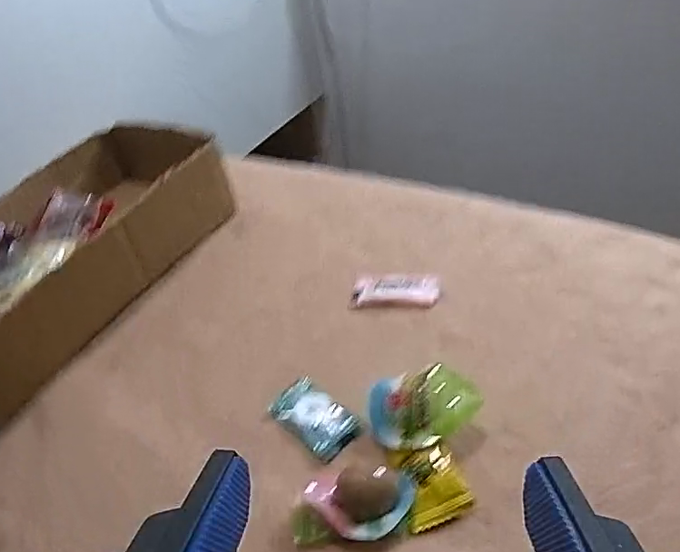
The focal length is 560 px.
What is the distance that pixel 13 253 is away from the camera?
1.215 feet

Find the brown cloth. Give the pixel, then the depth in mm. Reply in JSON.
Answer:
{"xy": [650, 385], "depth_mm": 244}

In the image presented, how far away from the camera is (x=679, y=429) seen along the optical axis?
0.221 meters

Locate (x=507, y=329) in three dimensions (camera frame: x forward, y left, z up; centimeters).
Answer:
(29.2, -9.1, -2.8)

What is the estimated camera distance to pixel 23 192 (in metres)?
0.434

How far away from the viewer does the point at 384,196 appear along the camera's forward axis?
409mm

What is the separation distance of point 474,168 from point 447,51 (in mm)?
197

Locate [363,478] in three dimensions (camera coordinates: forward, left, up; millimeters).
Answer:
(219, -9, -83)

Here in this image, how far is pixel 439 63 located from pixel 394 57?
7.4 cm

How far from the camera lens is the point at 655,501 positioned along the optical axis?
7.81 inches

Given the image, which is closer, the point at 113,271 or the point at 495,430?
the point at 495,430

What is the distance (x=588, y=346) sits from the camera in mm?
271

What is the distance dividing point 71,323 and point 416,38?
650 millimetres

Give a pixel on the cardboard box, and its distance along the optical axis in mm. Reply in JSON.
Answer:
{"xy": [160, 258], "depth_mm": 378}

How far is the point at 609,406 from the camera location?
0.792 ft

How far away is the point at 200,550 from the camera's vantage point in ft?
0.276

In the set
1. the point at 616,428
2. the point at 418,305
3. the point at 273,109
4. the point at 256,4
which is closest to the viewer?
the point at 616,428

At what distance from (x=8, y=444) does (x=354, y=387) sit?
217 millimetres

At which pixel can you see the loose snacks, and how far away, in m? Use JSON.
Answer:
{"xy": [368, 492], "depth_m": 0.215}

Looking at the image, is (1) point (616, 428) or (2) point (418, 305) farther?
(2) point (418, 305)
